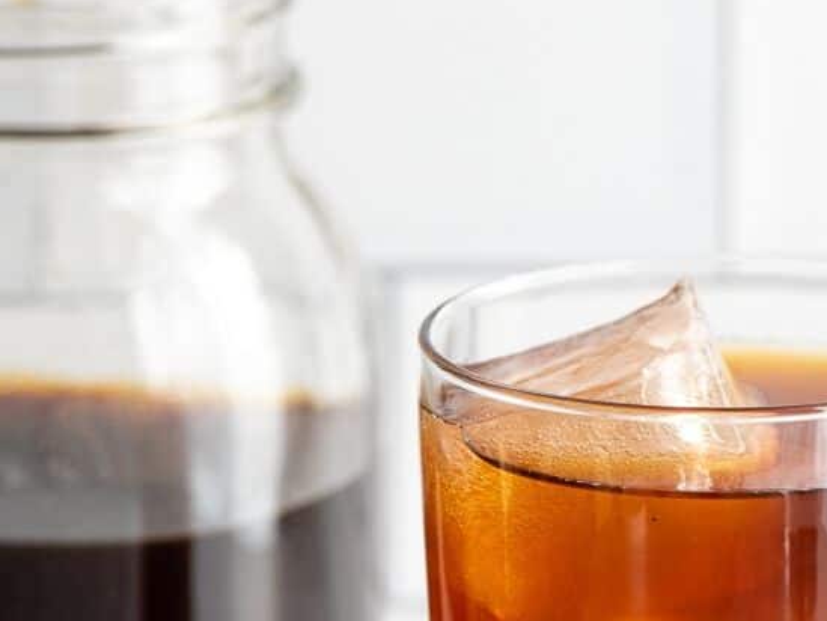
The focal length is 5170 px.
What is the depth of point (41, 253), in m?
0.76
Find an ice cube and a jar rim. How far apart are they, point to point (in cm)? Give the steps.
Ice cube: at (628, 357), depth ≈ 65.9 cm
Jar rim: at (41, 18), depth ≈ 79.1 cm
Offset in the image plane ≈ 10.5 cm
Depth offset = 79.1 − 65.9 = 13.2 cm
Straight-line distance = √(offset in the image plane² + depth offset²) = √(10.5² + 13.2²) = 16.9 cm
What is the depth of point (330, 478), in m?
0.78
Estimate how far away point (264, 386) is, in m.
0.77
